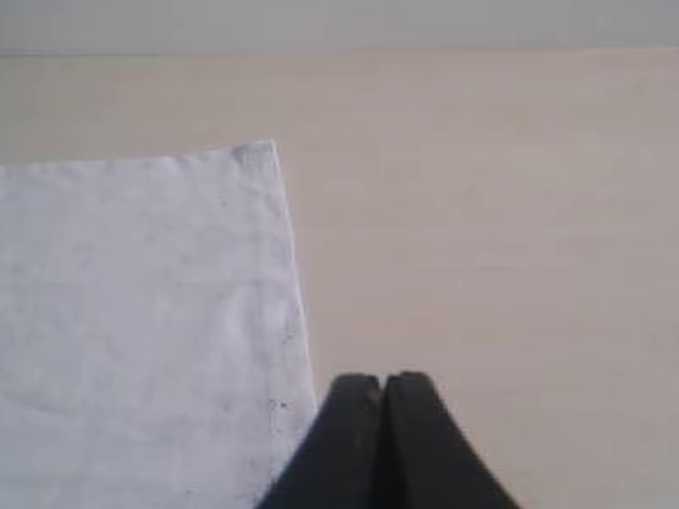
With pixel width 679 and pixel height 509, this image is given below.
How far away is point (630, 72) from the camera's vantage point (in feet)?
2.139

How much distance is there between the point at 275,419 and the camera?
362mm

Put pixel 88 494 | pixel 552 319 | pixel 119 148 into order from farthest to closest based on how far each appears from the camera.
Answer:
pixel 119 148 > pixel 552 319 > pixel 88 494

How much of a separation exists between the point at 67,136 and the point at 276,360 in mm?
255

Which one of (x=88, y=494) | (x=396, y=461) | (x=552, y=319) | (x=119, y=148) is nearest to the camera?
(x=396, y=461)

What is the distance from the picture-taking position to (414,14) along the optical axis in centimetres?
65.3

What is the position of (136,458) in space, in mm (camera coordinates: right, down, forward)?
(-80, 80, 345)

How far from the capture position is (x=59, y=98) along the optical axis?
1.961ft

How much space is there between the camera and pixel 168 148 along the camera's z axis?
54.6cm

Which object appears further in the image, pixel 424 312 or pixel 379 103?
pixel 379 103

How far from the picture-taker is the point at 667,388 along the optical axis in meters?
0.378

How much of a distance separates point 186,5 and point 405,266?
31.1 cm

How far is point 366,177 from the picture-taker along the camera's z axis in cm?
52.1

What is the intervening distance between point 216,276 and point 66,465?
0.418 feet

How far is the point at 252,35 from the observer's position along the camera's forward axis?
25.86 inches

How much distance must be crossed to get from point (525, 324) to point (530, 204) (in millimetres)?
111

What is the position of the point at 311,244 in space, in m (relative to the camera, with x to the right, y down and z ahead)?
(-0.015, -0.006, 0.463)

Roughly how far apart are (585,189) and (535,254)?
3.22 inches

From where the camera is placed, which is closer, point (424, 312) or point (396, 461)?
point (396, 461)

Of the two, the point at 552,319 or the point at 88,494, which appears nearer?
the point at 88,494

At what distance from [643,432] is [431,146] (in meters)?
0.254

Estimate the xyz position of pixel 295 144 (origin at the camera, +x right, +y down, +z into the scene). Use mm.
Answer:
(-29, -72, 553)

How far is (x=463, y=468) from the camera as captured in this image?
90 millimetres
